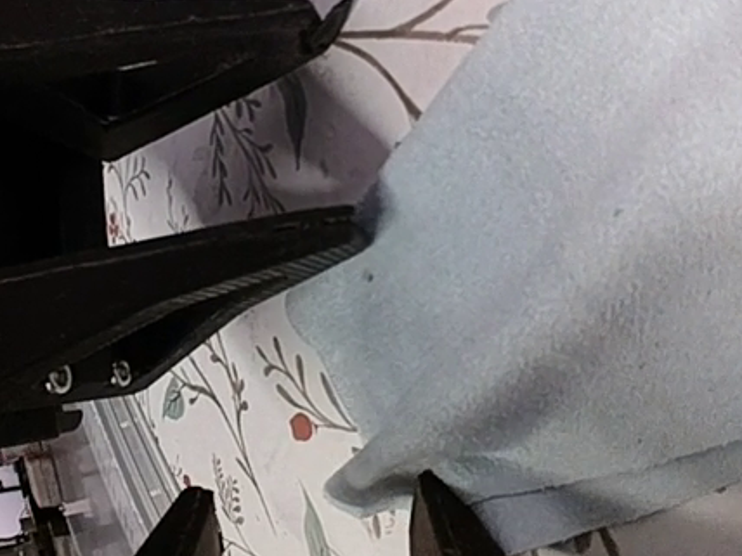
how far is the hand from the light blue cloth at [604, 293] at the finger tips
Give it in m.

0.062

